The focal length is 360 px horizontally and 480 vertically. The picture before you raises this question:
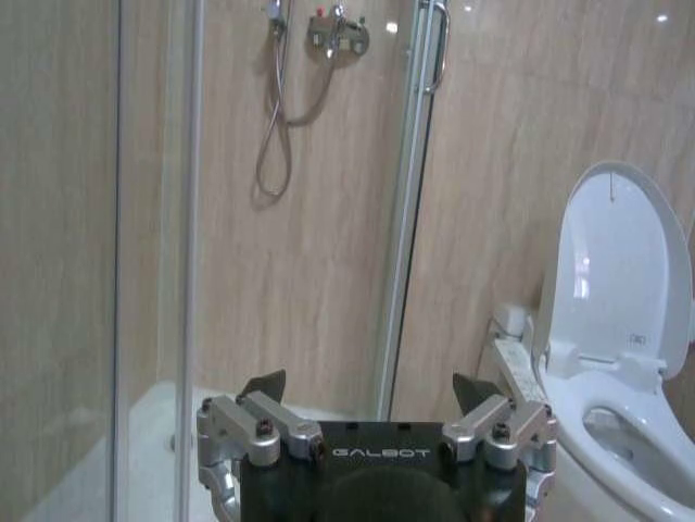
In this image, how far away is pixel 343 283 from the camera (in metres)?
1.290

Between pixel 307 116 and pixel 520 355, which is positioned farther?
pixel 307 116

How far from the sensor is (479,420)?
0.154 meters

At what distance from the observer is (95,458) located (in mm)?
560

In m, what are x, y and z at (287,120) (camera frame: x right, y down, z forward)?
(-0.224, -0.373, 1.217)

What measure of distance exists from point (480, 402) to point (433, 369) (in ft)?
3.997

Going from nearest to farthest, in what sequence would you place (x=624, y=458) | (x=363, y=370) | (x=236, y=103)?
(x=624, y=458), (x=236, y=103), (x=363, y=370)

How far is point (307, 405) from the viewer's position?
4.373 ft

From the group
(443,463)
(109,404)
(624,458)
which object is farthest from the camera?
(624,458)

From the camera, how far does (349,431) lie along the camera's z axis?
0.521 ft

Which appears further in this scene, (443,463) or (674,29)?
(674,29)

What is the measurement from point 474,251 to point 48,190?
3.882 ft

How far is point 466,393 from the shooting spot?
193 millimetres

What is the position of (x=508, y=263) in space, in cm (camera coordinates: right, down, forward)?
(57.3, -0.6, 130.7)

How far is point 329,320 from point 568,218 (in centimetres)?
80.4

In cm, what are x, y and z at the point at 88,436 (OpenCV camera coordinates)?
(-41.4, 20.0, 55.6)

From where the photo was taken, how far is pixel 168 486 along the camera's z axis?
59.6 centimetres

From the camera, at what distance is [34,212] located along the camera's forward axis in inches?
19.99

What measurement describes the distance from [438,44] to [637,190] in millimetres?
720

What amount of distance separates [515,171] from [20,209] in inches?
51.71

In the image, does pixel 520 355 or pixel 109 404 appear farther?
pixel 520 355

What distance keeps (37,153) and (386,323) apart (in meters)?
0.721

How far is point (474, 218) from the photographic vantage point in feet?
4.216
